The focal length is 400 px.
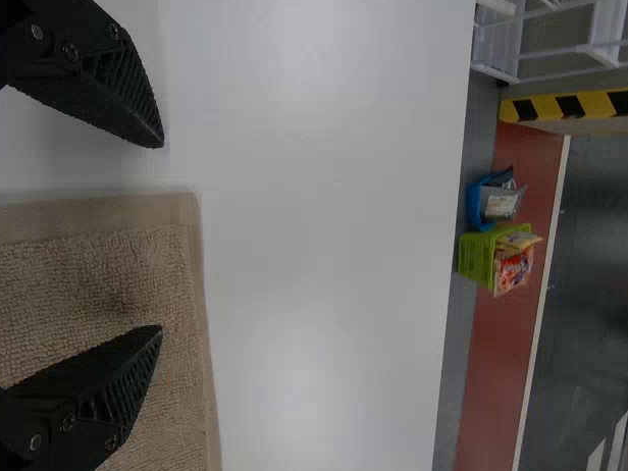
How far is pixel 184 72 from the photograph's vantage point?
0.19 meters

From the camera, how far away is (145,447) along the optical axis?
0.686 feet

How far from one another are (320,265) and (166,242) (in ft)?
0.34

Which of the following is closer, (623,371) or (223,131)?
(223,131)

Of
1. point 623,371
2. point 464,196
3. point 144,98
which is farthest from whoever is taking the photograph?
point 623,371

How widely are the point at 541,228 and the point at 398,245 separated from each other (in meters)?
2.51

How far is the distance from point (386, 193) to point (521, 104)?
1859 mm

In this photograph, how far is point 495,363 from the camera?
2341 millimetres

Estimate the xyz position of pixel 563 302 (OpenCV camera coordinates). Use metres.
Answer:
(1.833, 0.491, 2.908)

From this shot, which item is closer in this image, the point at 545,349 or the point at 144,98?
the point at 144,98

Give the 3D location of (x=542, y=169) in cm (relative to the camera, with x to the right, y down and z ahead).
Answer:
(133.7, -38.5, 231.3)

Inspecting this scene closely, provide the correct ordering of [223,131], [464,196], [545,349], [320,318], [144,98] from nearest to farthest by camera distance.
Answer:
[144,98] → [223,131] → [320,318] → [464,196] → [545,349]

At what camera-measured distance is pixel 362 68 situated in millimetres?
262

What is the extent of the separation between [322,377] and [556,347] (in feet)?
10.88

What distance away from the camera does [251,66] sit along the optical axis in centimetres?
21.5

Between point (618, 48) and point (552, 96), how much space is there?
11.52 inches

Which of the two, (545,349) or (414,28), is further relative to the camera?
(545,349)

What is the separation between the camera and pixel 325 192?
26.0 cm

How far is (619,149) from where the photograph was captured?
3.16 m

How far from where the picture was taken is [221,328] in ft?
0.75

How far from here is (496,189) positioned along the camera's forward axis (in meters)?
1.78

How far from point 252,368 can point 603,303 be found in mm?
4268

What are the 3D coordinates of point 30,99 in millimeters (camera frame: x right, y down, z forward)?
(-114, -55, 160)
